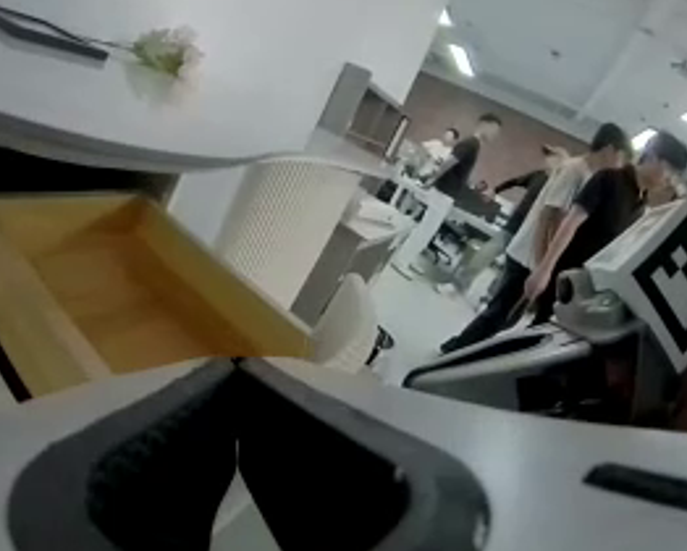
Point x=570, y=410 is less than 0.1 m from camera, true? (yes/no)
no
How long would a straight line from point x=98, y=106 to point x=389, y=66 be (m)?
2.11 m
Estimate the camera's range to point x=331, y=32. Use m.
1.37 m
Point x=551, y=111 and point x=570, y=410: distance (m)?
6.78 m
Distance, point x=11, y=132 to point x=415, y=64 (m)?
2.64 m
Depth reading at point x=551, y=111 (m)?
5.70 m
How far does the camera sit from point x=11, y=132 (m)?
0.16 m
